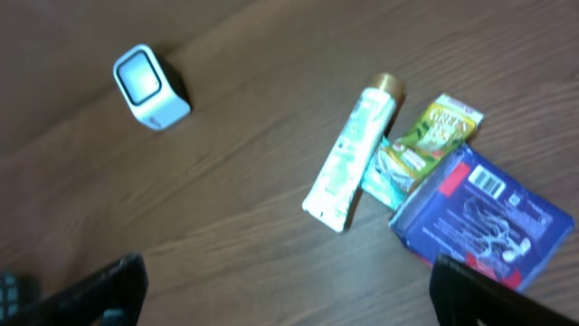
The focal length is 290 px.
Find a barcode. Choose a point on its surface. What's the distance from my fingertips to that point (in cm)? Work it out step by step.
Where the fingertips would meet: pixel (286, 269), depth ≈ 9.5 cm
Barcode: pixel (483, 179), depth ≈ 29.5 cm
Forward = object depth - fingertip depth = 29.5 - 9.5 = 20.0 cm
Right of the fingertips ≈ 19.9 cm
Down from the fingertips ≈ -1.7 cm
Distance = √(forward² + right² + down²) = √(20.0² + 19.9² + (-1.7)²) = 28.3 cm
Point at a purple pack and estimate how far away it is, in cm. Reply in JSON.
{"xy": [471, 217], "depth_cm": 29.0}
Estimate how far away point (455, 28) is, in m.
0.409
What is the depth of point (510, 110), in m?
0.361
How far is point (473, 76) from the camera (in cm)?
38.6
